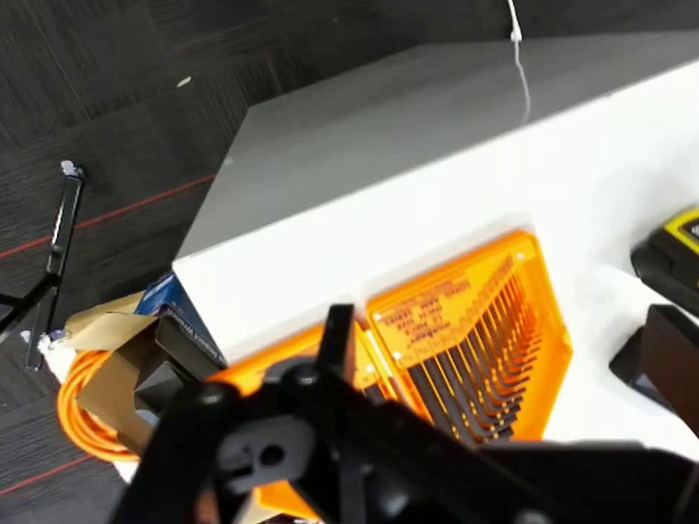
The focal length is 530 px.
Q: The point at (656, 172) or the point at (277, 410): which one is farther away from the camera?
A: It's the point at (656, 172).
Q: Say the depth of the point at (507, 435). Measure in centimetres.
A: The point at (507, 435) sits about 43.3 centimeters away.
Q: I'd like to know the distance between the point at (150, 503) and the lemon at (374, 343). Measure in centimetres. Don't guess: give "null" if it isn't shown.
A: null
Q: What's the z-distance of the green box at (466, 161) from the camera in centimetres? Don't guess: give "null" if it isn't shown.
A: null
